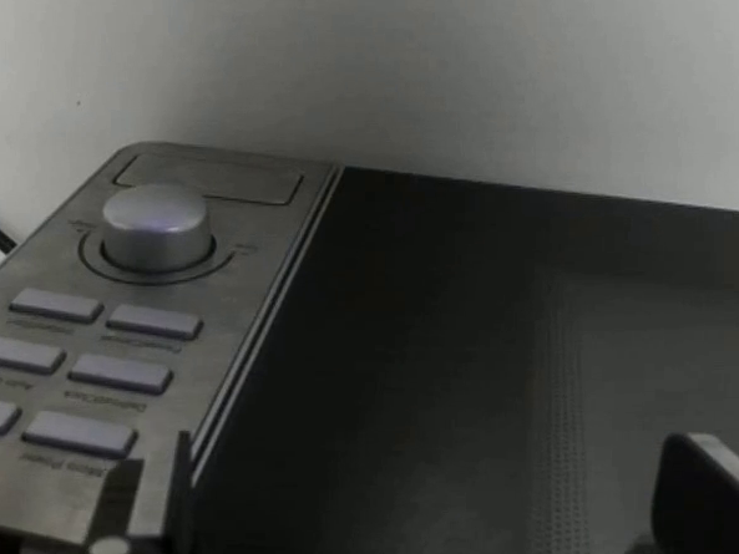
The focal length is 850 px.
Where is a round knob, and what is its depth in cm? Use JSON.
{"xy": [157, 219], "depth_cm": 23.5}
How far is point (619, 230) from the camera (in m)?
0.265
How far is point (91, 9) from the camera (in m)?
0.302
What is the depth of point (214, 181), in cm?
28.2
